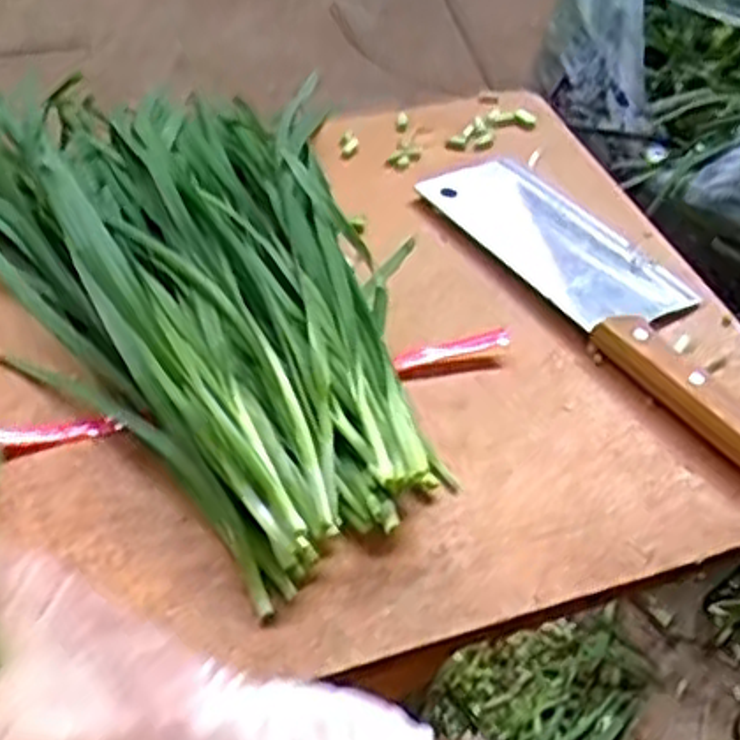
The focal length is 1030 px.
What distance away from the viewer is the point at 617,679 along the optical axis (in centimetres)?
87.3

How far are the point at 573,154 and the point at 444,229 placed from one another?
0.14 m

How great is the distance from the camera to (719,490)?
20.63 inches

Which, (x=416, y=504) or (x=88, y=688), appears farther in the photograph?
(x=416, y=504)

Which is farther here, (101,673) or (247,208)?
(247,208)

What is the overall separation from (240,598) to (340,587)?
0.04 meters

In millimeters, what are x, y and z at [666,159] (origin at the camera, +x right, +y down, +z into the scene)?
(269, -191, 938)

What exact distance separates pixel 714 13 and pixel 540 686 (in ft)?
2.35

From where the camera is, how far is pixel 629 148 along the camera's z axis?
954mm

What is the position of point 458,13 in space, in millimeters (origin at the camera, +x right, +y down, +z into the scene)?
(161, -647, 1863)

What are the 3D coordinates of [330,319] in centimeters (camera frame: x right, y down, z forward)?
(-2.1, -2.7, 54.4)

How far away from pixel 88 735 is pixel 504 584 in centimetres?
27.6

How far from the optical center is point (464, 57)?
1.75 meters

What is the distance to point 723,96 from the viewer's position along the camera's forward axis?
985 mm

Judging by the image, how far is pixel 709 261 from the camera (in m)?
0.96

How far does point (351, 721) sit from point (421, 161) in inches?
19.88

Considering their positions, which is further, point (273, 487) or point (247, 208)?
point (247, 208)

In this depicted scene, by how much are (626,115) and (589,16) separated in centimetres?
13.3

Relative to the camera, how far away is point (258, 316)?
1.761ft

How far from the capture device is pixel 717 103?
0.97 m

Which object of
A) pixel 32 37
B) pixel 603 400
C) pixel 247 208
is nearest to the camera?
pixel 603 400

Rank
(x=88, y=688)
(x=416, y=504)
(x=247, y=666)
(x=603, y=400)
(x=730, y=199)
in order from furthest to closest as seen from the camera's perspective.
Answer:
1. (x=730, y=199)
2. (x=603, y=400)
3. (x=416, y=504)
4. (x=247, y=666)
5. (x=88, y=688)

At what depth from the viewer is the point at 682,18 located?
109.0cm
